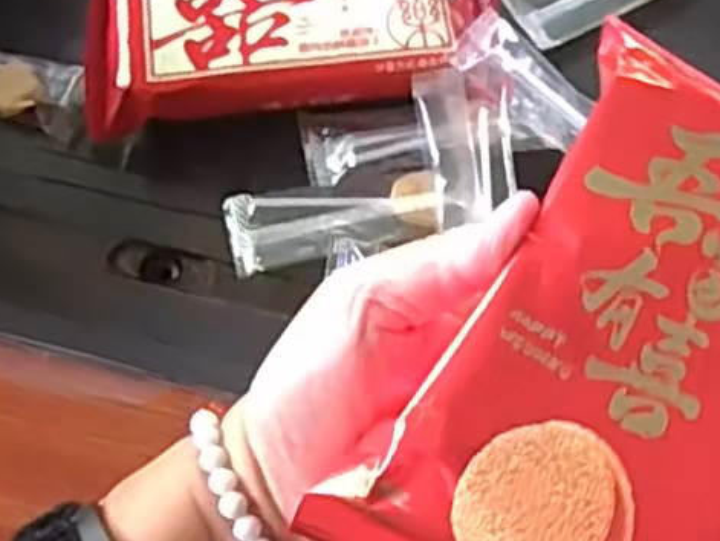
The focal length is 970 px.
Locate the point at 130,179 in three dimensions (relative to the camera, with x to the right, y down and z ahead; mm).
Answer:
(-97, -38, 429)

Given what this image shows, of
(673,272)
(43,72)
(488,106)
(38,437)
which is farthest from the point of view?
(43,72)

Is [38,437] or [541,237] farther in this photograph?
[38,437]

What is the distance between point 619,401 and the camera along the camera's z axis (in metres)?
0.250

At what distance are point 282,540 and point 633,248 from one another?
129 millimetres

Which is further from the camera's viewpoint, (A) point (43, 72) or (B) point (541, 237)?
(A) point (43, 72)

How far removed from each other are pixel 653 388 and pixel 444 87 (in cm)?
18.8

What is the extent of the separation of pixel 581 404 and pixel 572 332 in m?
0.019

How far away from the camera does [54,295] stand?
1.345 feet

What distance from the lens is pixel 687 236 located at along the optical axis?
253 mm

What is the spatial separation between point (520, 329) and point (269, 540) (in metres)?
0.095

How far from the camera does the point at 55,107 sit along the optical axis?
44.1cm

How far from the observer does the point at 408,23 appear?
1.360 ft

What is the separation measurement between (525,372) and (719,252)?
61 millimetres

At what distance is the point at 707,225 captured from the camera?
253 millimetres

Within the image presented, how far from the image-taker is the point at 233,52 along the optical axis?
415mm

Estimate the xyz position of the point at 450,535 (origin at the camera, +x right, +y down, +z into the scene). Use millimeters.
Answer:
(23, 69, 248)

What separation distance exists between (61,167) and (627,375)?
0.276 m

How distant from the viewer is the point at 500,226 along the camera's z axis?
259mm

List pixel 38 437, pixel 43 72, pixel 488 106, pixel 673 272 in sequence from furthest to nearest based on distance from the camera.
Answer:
pixel 43 72
pixel 488 106
pixel 38 437
pixel 673 272

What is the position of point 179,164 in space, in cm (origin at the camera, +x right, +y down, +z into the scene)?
(-7.6, -4.5, 42.7)

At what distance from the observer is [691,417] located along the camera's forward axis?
0.248 m
